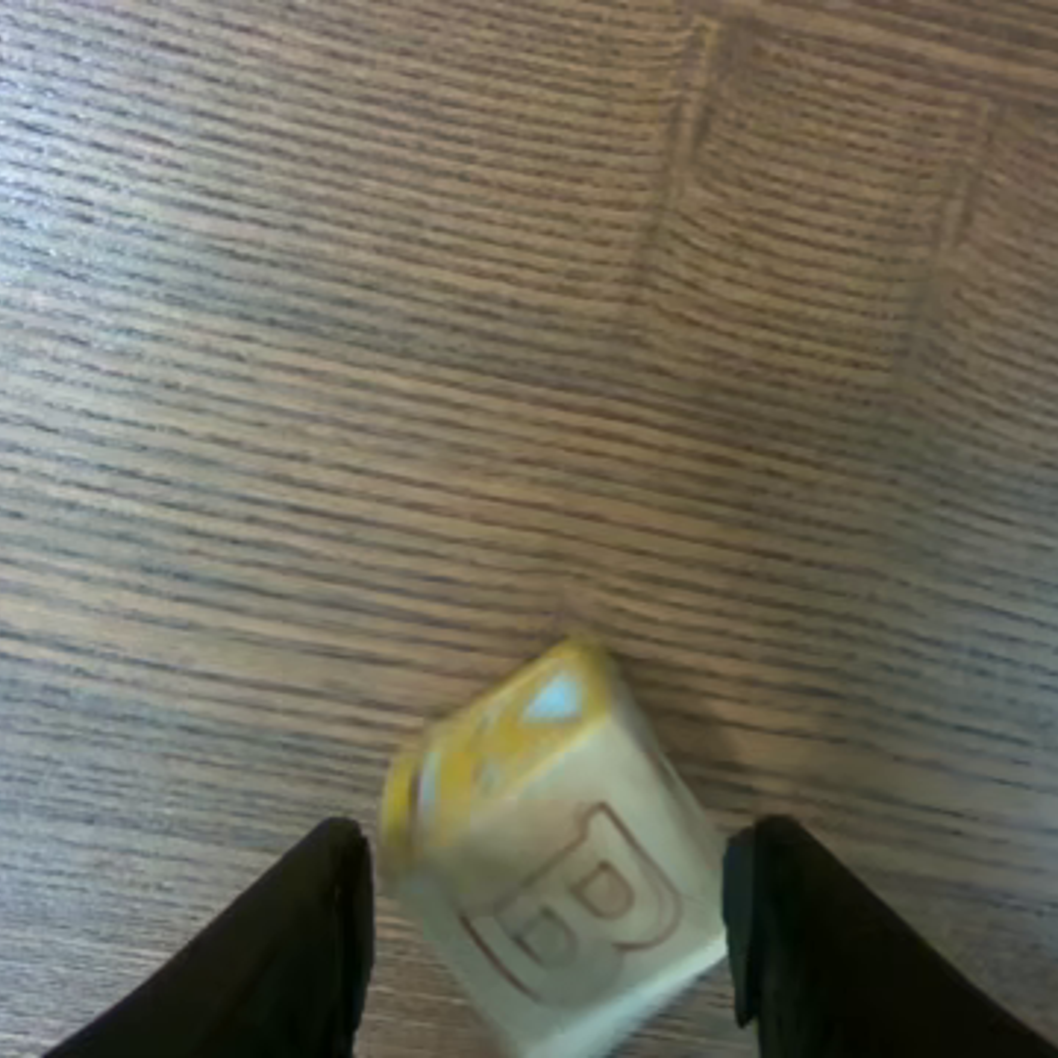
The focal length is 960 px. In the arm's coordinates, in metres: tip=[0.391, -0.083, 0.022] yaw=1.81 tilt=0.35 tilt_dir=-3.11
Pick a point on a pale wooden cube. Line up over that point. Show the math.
Pale wooden cube: at (548, 833)
Spot straight below the gripper: (551, 826)
Offset right in the picture ≈ 0.000 m
Offset up in the picture ≈ -0.001 m
Picture right, in the arm's axes = (cos(yaw), sin(yaw)) = (cos(1.81), sin(1.81)) = (-0.237, 0.972)
Picture up, in the arm's axes = (-sin(yaw), cos(yaw)) = (-0.972, -0.237)
Move = offset right × picture right + offset up × picture up = 0.000 × (-0.237, 0.972) + (-0.001) × (-0.972, -0.237) = (0.001, 0.000) m
Goal = tip + move = (0.391, -0.083) + (0.001, 0.000) = (0.392, -0.083) m
Length of the move = √(0.001² + 0.000²) = 0.001 m
Lined up before moving (within 0.02 m)? 0.001 < 0.02, so yes
